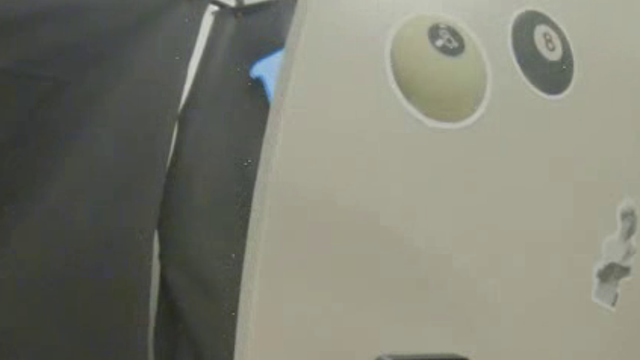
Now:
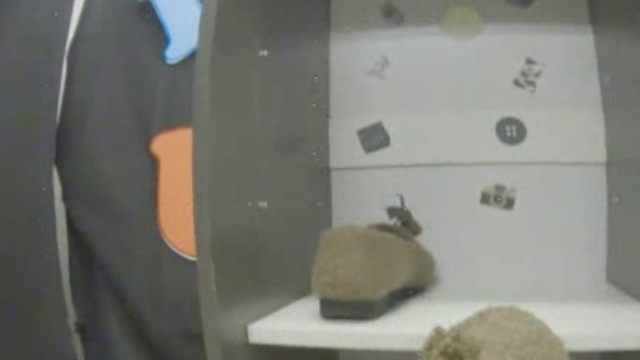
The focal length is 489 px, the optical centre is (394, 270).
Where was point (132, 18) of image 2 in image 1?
[243, 92]
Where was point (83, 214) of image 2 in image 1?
[176, 276]
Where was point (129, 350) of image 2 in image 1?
out of view
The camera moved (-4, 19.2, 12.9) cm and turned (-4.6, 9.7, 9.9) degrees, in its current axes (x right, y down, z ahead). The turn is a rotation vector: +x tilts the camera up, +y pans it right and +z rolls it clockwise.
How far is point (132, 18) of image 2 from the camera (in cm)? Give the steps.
Match in image 1: (243, 92)
Lens distortion: too large to triangulate
Estimated depth ≈ 88.7 cm
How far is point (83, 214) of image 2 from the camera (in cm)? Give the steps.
Match in image 1: (176, 276)
Lens distortion: too large to triangulate
Estimated depth ≈ 93.4 cm
